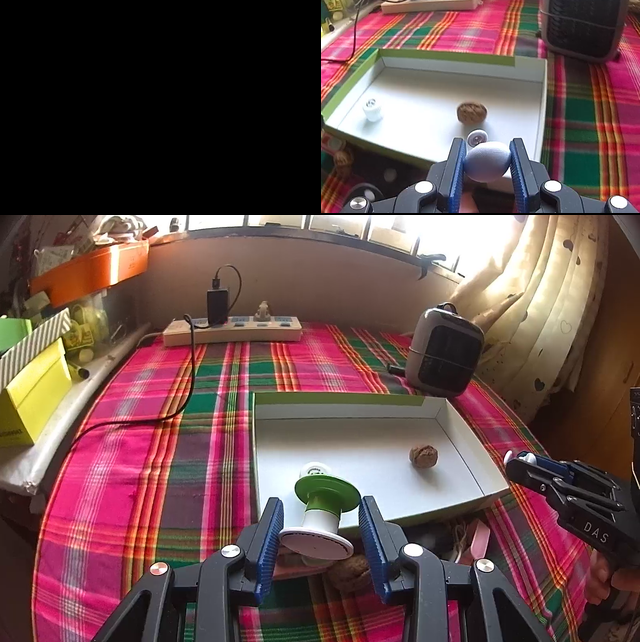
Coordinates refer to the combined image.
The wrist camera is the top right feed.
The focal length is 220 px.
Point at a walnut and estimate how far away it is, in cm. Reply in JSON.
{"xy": [472, 113], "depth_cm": 21.0}
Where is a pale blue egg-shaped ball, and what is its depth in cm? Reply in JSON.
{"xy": [487, 161], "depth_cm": 10.3}
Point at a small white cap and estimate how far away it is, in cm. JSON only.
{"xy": [371, 108], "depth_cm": 22.4}
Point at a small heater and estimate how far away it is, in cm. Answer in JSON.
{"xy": [585, 14], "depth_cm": 24.4}
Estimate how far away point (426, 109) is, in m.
0.244
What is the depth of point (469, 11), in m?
0.443
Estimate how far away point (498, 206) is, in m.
0.162
